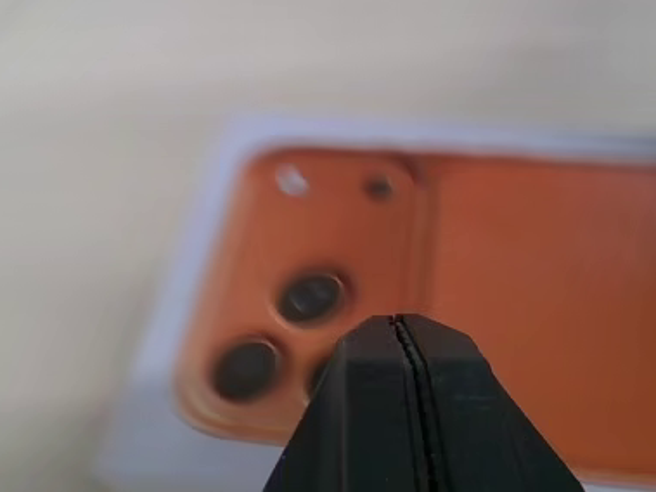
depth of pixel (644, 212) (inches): 5.1
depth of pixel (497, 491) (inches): 2.4
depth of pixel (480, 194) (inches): 5.3
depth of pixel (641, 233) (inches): 5.0
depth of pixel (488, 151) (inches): 5.6
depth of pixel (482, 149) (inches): 5.6
